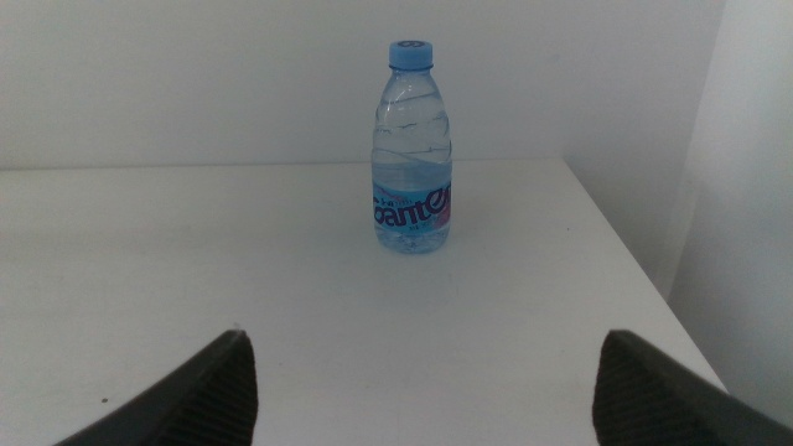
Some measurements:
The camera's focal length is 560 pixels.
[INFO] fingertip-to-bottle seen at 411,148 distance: 31.1 cm
